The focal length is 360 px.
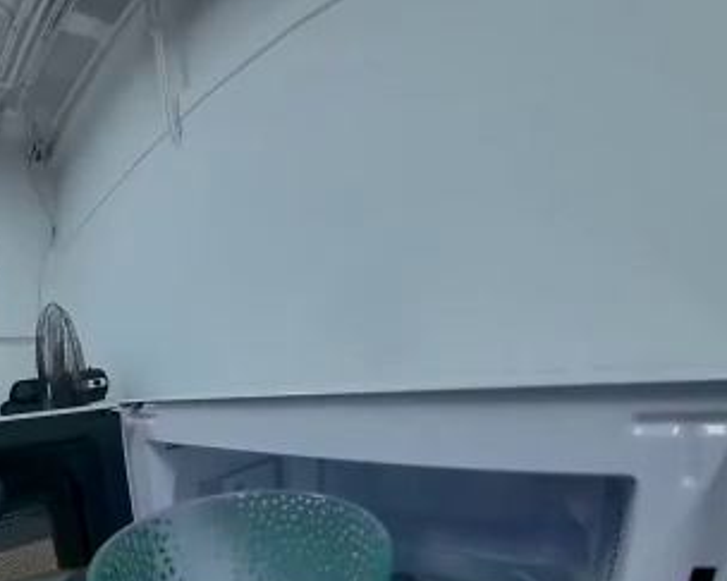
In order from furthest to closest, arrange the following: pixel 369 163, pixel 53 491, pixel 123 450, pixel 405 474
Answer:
pixel 369 163 → pixel 405 474 → pixel 123 450 → pixel 53 491

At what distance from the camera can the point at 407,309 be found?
822 millimetres

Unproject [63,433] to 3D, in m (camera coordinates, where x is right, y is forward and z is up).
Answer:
(-0.191, 0.166, -0.085)

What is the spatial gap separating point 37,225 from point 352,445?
2.875 metres

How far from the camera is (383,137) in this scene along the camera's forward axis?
89.9 centimetres

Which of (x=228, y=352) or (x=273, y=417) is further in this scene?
(x=228, y=352)

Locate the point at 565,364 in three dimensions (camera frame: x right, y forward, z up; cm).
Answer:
(37.8, 66.3, -11.8)

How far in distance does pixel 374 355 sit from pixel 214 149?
35.18 inches

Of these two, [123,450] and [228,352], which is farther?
[228,352]

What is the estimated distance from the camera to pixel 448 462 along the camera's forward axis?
0.425ft

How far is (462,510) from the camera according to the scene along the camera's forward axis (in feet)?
1.176

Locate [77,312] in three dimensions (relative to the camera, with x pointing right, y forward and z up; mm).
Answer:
(-1598, 1653, -40)

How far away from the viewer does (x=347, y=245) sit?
2.980 ft

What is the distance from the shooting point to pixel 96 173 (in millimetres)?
1641

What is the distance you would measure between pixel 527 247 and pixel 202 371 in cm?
99.0

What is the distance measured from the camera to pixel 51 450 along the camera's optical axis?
0.156 m

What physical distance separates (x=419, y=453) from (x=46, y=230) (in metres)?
2.893

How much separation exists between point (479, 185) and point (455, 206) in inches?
2.55

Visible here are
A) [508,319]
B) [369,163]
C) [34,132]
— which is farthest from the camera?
[34,132]

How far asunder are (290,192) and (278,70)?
424 mm

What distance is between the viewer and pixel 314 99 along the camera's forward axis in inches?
39.59

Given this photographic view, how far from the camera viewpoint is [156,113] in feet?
4.574

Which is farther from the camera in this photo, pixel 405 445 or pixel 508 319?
pixel 508 319
